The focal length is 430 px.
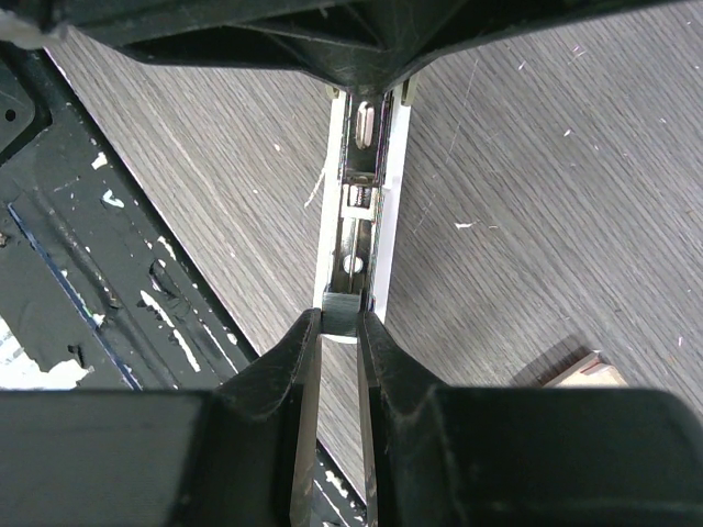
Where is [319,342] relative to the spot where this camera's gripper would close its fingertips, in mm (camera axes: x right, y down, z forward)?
(-6, 4, -23)

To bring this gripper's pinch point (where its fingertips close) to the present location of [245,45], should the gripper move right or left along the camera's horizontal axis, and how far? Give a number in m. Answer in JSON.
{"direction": "left", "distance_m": 0.017}

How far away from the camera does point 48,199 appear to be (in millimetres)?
224

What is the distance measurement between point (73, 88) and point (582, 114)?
24.4cm

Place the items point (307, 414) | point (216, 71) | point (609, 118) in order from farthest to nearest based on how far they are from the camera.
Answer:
point (216, 71) → point (609, 118) → point (307, 414)

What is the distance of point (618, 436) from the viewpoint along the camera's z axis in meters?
0.032

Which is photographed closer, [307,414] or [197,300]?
[307,414]

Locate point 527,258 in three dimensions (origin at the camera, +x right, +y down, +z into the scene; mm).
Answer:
(80, -4, 188)

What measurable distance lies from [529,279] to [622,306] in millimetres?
40

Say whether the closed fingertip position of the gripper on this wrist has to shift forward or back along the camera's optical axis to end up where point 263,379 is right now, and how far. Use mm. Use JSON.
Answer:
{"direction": "back", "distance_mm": 64}

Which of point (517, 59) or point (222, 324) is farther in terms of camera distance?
point (222, 324)

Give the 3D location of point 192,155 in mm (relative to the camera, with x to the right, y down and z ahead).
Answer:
(-75, -55, 210)

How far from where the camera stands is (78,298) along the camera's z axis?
22.4cm

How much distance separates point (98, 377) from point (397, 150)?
19.1cm

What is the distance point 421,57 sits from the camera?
3.52 inches

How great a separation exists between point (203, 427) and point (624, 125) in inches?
8.06

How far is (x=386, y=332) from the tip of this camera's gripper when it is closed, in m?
0.032

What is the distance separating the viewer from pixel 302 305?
20.6cm

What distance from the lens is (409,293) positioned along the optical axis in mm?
197

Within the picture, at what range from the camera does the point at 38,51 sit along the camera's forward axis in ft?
0.722

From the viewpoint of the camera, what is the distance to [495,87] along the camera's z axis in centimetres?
18.5

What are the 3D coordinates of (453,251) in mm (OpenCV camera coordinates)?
(48, -7, 193)

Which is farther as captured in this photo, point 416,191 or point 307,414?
point 416,191

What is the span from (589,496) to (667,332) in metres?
0.192

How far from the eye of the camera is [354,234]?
149 millimetres

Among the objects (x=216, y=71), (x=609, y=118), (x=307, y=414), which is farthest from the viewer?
(x=216, y=71)

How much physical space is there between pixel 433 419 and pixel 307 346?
0.072 meters
